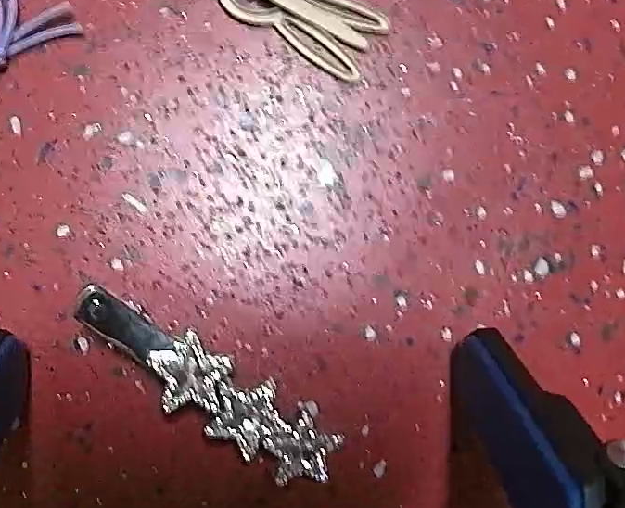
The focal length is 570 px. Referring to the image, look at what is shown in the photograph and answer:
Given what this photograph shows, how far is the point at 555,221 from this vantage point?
12.9 cm

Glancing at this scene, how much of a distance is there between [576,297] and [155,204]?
101 mm

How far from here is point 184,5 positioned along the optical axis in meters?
0.124

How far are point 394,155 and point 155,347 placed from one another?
0.218ft

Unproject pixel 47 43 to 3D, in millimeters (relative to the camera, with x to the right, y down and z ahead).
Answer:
(-63, -50, 119)

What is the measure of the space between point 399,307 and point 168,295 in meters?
0.049

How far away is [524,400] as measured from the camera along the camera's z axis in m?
0.090

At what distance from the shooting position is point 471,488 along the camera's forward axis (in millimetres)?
120

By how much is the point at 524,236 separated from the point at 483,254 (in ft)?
0.038

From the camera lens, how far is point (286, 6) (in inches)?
4.87

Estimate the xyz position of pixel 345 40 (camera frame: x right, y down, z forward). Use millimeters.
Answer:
(8, -49, 126)

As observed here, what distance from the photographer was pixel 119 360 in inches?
4.46

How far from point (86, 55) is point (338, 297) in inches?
3.16

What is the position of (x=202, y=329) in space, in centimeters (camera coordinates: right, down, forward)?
(-2.3, 1.6, 11.6)

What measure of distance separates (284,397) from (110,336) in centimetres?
3.8

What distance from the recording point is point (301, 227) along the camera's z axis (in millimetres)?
121

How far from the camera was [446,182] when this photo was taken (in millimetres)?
127

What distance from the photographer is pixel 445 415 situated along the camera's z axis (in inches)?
4.76
